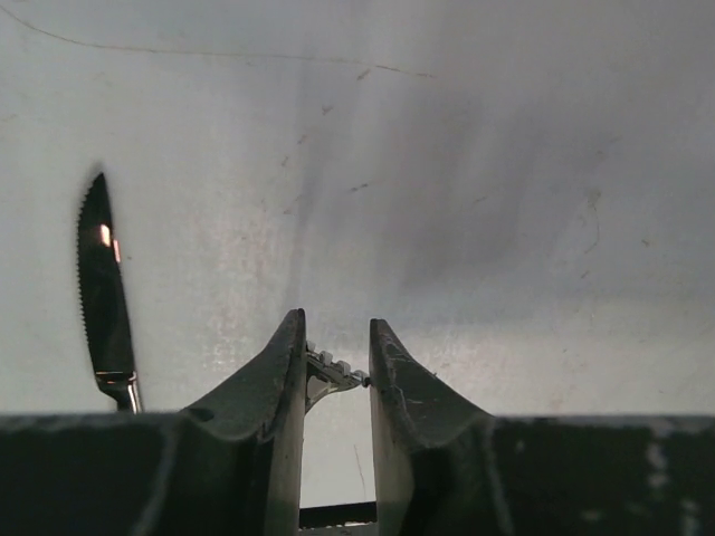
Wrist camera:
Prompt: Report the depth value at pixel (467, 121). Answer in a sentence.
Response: Pixel (467, 121) appears at a camera distance of 20.6 cm.

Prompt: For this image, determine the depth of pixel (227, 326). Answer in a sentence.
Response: The distance between the camera and pixel (227, 326) comes out to 24.1 cm.

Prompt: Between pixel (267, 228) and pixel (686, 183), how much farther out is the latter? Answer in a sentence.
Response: The difference in camera distance, pixel (686, 183) minus pixel (267, 228), is 4.2 cm.

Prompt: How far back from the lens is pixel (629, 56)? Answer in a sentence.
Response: Pixel (629, 56) is at a depth of 20.6 cm.

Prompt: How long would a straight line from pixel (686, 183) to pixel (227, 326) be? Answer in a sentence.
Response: A string stretched from pixel (686, 183) to pixel (227, 326) would measure 25.2 cm.

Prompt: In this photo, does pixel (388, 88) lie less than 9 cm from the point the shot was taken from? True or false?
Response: False

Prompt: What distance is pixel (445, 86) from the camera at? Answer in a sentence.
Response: Along the camera's viewing axis, pixel (445, 86) is 19.5 cm out.

